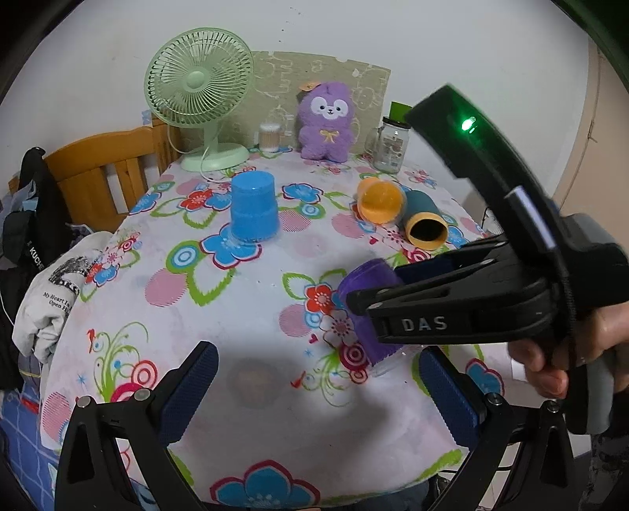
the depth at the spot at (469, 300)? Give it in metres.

The spot at (469, 300) sits about 0.072 m away.

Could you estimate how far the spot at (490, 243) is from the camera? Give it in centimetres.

The spot at (490, 243) sits about 14.0 cm away.

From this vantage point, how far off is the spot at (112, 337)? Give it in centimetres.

It's roughly 18.0 cm from the lens.

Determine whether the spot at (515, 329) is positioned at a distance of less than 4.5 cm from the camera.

No

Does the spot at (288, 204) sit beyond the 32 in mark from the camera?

No

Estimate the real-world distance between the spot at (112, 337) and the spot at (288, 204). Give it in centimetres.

Approximately 32.0 cm.

